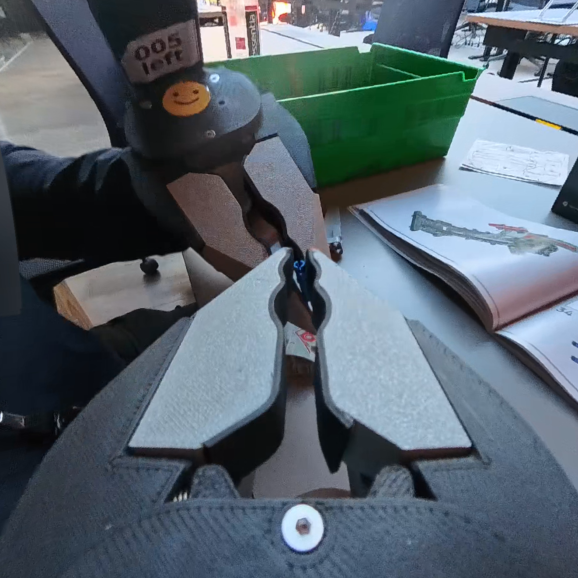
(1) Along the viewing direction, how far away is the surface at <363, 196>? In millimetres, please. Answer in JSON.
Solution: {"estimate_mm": 390}
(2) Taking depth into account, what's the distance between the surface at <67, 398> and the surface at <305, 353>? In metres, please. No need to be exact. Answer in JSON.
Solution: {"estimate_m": 0.18}
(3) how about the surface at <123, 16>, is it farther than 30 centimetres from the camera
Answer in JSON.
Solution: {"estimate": false}
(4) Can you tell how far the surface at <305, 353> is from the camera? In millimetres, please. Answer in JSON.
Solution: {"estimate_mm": 220}
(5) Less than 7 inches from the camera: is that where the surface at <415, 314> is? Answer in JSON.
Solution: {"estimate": false}
